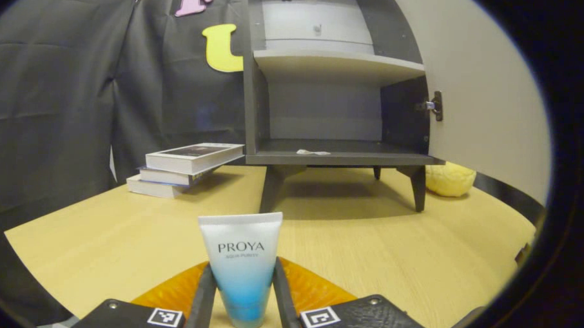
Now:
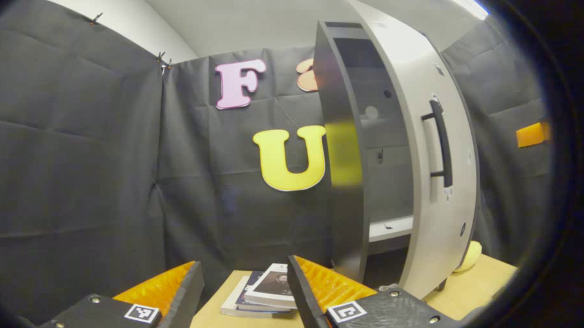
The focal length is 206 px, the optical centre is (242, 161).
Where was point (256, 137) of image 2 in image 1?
[205, 31]
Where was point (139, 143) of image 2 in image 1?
[103, 47]
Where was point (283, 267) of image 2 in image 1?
[210, 143]
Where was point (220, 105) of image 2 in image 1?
[178, 13]
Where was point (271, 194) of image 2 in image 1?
[212, 76]
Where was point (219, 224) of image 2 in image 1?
[163, 111]
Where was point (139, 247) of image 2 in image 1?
[89, 135]
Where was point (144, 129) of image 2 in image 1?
[109, 37]
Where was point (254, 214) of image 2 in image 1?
[195, 99]
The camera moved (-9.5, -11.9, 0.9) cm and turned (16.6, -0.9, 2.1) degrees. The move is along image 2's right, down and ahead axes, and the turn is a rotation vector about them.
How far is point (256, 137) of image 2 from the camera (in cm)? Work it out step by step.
Same point in image 1: (205, 31)
Lens distortion: too large to triangulate
Depth by eye ≈ 35.3 cm
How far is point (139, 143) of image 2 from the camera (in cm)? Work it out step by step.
Same point in image 1: (103, 47)
Lens distortion: too large to triangulate
Depth by eye ≈ 33.1 cm
